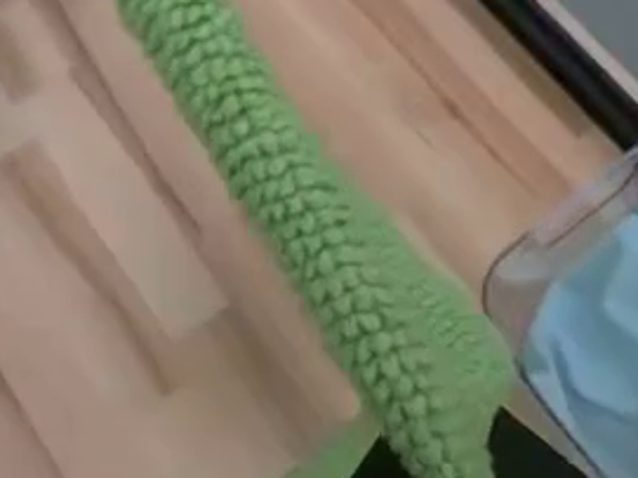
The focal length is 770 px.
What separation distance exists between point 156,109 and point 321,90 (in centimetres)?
11.1

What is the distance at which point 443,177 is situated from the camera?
0.486 meters

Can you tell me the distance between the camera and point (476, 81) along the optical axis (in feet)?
1.667

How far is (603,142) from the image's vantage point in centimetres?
48.2

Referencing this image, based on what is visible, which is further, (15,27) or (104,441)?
(15,27)

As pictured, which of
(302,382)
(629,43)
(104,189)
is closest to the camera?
(302,382)

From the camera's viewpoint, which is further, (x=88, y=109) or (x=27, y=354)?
(x=88, y=109)

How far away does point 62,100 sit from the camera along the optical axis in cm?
53.8

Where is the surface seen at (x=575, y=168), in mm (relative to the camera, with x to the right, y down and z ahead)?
(165, -45, 478)

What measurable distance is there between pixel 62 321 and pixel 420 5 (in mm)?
315

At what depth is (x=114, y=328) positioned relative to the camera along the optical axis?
475 mm

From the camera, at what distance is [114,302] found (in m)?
0.481

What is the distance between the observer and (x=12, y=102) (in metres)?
0.541

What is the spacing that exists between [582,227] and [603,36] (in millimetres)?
1157

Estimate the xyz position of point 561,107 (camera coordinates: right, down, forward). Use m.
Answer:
(0.160, -0.086, 0.494)

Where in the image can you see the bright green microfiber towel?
(281, 168)

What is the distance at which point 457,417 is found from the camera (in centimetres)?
8.4

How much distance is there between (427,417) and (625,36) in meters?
1.573
